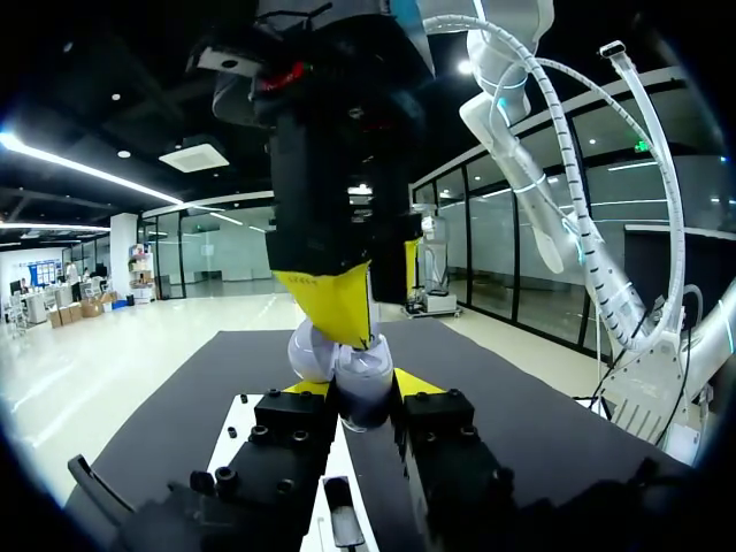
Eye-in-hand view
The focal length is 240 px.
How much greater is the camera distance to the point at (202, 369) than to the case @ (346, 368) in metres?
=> Approx. 0.29 m
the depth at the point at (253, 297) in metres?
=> Approx. 4.54 m
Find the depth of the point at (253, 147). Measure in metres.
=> Approx. 2.98 m
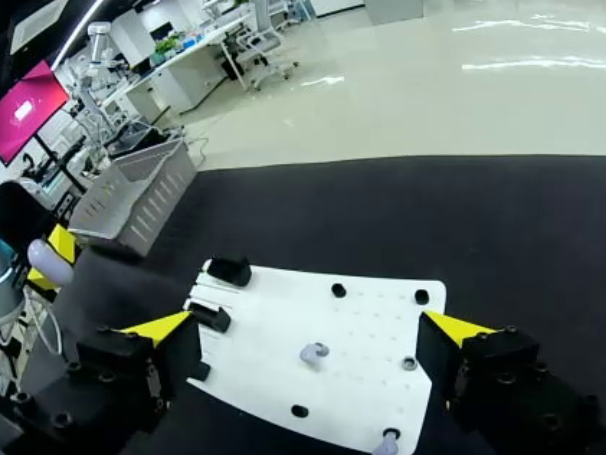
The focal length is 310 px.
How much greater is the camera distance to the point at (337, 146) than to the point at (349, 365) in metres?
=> Approx. 1.55 m
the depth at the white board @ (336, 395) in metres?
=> Approx. 0.23 m
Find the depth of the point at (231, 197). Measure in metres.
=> Approx. 0.48 m
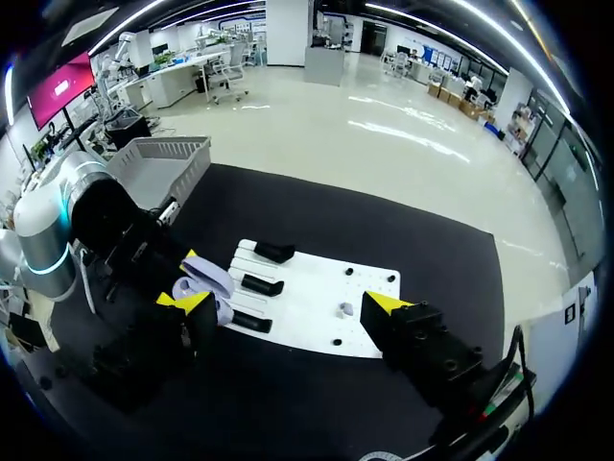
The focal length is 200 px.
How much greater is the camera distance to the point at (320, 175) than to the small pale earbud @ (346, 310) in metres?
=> Approx. 1.33 m
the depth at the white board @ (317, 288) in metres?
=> Approx. 0.31 m
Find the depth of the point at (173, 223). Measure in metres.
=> Approx. 0.38 m
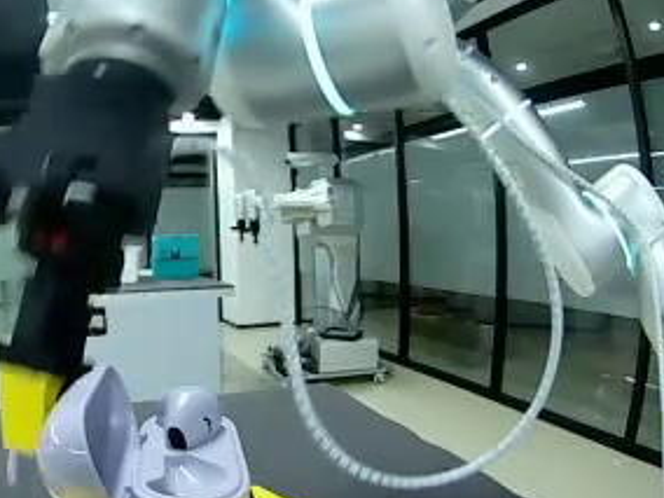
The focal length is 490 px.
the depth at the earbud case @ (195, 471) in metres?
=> Approx. 0.09 m
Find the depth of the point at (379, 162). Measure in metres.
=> Approx. 4.11 m
